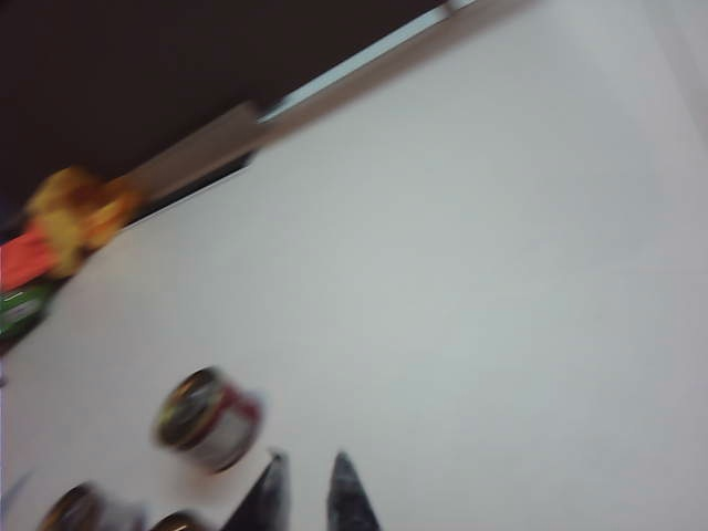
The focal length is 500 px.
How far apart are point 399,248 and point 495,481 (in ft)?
0.597

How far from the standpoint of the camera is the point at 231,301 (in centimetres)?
45.6

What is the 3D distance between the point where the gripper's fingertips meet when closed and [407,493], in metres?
0.146

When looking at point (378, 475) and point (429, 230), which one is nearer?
point (378, 475)

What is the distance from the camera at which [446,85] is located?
1.620ft

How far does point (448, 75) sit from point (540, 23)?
0.093 metres

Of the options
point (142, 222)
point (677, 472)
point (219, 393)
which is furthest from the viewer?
point (142, 222)

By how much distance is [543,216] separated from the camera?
0.290m

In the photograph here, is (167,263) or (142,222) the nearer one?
(167,263)

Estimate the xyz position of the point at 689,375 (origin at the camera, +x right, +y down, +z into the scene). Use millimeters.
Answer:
(122, 41, 187)

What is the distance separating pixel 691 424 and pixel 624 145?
0.172 metres

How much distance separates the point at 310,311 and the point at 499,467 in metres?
0.193

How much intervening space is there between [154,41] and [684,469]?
0.795 meters

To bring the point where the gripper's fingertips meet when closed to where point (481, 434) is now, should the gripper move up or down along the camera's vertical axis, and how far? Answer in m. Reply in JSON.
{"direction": "down", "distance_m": 0.037}

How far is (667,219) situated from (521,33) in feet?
0.991

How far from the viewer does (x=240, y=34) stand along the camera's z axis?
0.695m

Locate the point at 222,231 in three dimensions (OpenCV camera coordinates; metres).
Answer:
(-0.163, -0.038, 0.595)

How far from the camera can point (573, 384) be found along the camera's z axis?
0.693ft

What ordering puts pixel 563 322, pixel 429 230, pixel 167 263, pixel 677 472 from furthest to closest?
pixel 167 263 > pixel 429 230 > pixel 563 322 > pixel 677 472

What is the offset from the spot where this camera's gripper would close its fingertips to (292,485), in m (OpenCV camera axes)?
(-0.027, 0.079, 0.171)

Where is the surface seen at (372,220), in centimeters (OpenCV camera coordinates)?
(1.0, -3.5, 40.2)

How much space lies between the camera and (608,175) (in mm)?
281

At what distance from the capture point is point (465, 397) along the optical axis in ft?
0.782

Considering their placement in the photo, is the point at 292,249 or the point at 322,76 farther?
the point at 322,76

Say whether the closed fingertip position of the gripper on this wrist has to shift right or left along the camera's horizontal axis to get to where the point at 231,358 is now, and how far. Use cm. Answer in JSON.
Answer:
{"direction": "left", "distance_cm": 9.0}

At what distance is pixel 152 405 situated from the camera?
16.32 inches

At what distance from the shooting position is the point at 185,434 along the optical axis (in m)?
0.294
